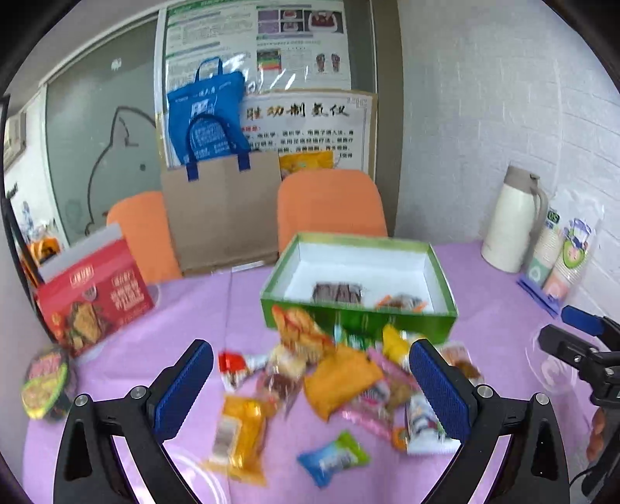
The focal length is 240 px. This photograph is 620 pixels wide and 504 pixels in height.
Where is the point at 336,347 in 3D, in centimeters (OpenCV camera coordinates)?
(3.0, 8.6, 26.3)

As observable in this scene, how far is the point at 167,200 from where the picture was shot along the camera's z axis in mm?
677

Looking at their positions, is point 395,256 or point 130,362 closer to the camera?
point 130,362

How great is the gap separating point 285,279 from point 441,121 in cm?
81.1

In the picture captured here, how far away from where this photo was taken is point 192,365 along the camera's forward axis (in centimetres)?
8.2

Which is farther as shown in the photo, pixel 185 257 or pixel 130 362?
pixel 185 257

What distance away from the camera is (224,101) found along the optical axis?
2.107 feet

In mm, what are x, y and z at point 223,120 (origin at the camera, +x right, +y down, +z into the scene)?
(-304, -527, 667)

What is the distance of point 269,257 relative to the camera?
0.87 m

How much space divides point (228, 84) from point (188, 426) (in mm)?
966

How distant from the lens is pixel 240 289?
0.44 metres

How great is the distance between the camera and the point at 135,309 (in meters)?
0.36

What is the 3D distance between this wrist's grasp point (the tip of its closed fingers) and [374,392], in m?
0.14

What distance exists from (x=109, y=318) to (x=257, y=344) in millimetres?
294

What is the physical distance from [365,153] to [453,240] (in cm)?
55.0

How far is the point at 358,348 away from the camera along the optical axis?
0.28 metres

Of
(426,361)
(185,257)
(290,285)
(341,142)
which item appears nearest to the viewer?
(426,361)

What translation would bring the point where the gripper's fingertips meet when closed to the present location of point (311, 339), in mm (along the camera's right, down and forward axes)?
(1, 36, 114)

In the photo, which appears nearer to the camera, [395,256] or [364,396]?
[364,396]

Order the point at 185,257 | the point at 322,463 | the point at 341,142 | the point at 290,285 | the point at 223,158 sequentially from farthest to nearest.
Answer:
the point at 341,142
the point at 185,257
the point at 223,158
the point at 290,285
the point at 322,463

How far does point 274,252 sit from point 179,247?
1.161 ft

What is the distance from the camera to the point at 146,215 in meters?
0.72

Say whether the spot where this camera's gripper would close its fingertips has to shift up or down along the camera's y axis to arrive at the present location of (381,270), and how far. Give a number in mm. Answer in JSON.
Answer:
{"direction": "up", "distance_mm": 38}

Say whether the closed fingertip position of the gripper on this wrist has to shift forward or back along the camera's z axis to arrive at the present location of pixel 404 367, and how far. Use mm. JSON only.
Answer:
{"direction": "forward", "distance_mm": 93}

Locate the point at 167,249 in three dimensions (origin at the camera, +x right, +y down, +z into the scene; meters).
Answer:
(-0.527, -0.085, 0.767)

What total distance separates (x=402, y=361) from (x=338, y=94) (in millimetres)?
1009

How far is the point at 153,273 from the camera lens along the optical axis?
30.95 inches
